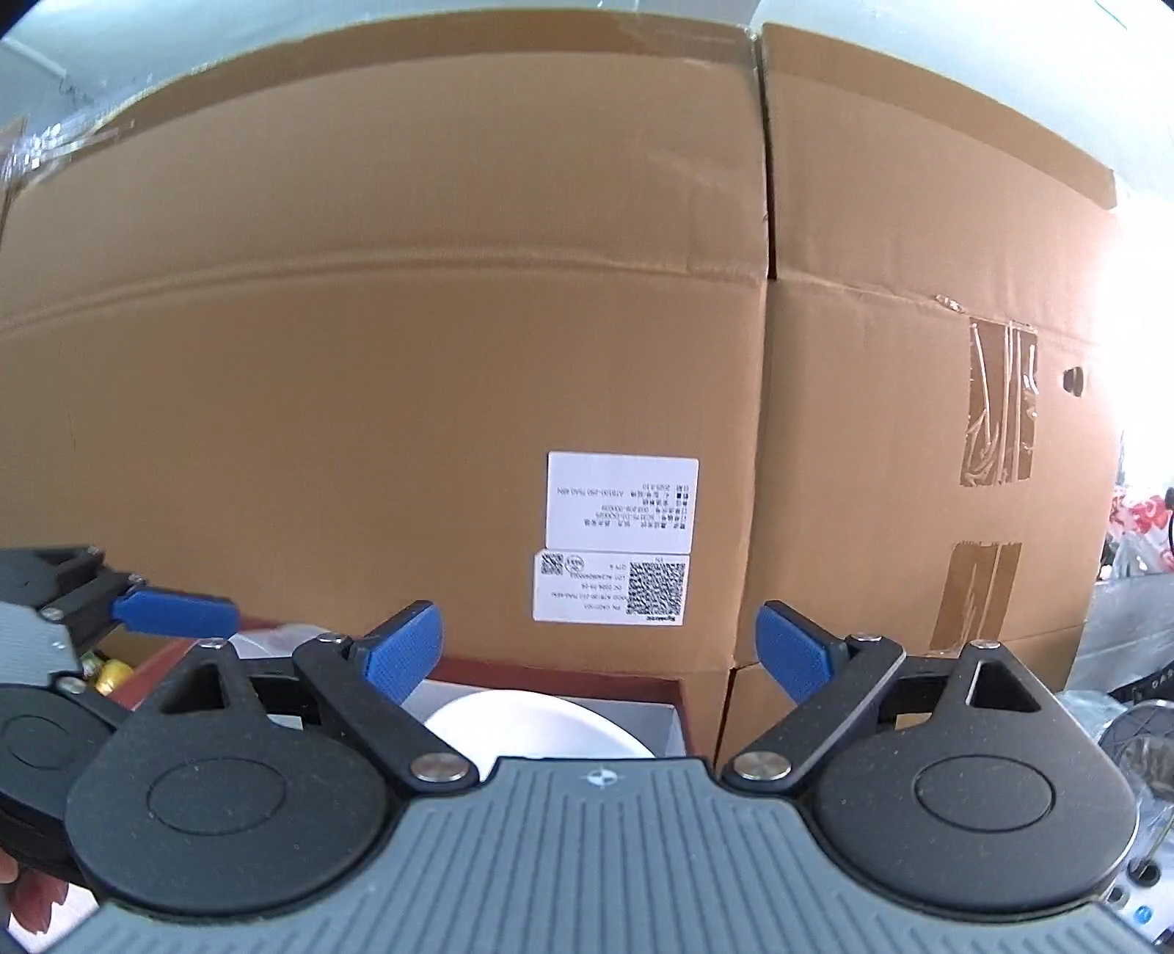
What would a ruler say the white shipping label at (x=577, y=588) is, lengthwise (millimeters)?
75
